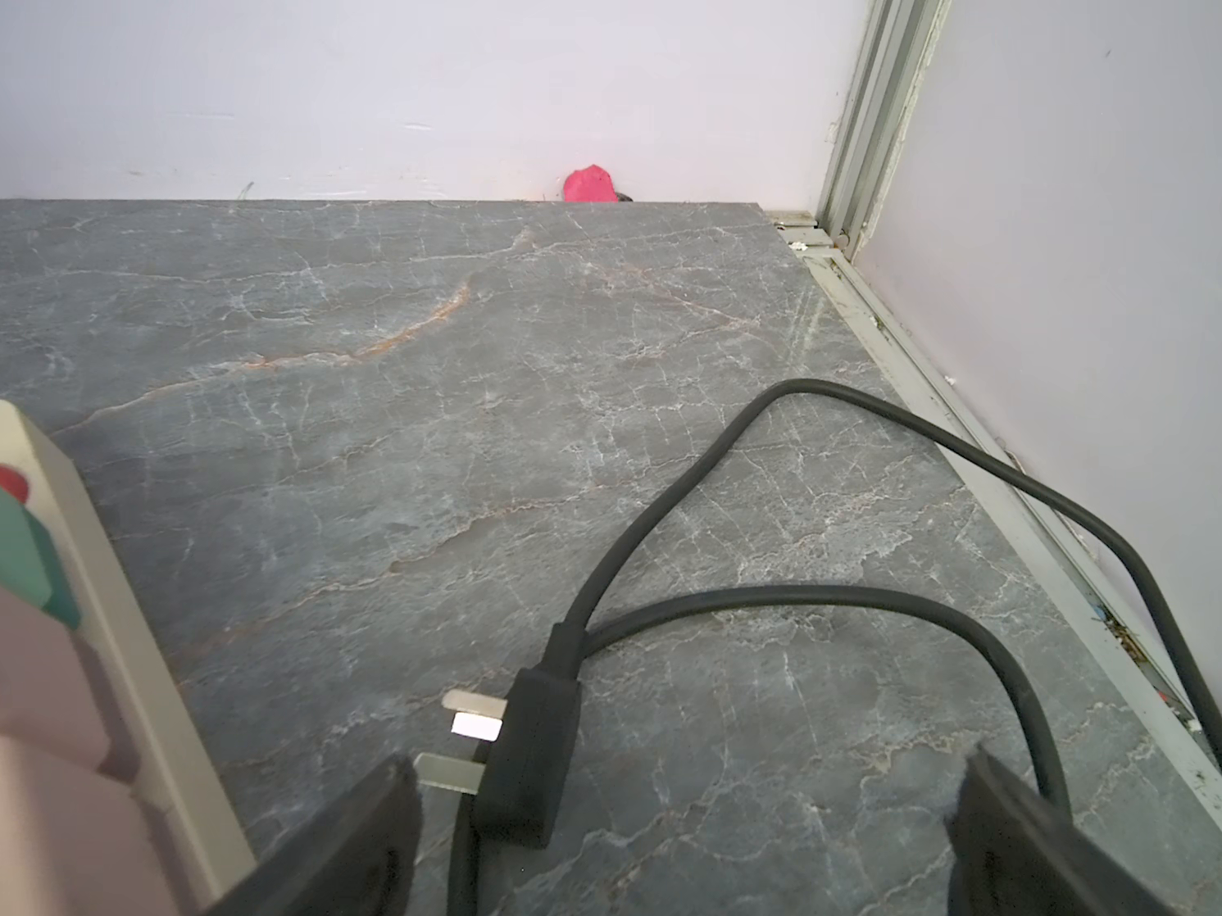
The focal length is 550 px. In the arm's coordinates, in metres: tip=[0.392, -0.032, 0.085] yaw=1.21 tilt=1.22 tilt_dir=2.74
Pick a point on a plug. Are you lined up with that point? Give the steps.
Plug: at (513, 786)
Where the gripper would land, going straight down: (655, 880)
Error right in the image ≈ -0.036 m
Error up in the image ≈ 0.010 m
Image right, in the arm's axes = (cos(yaw), sin(yaw)) = (cos(1.21), sin(1.21)) = (0.353, 0.936)
Image up, in the arm's axes = (-sin(yaw), cos(yaw)) = (-0.936, 0.353)
Move = error right · image right + error up · image up = -0.036 · (0.353, 0.936) + 0.010 · (-0.936, 0.353) = (-0.022, -0.030) m
Goal = tip + move = (0.392, -0.032) + (-0.022, -0.030) = (0.370, -0.062) m
Length of the move = √((-0.022)² + (-0.030)²) = 0.037 m
Lined up (within 0.02 m)? 0.037 ≥ 0.02, so no
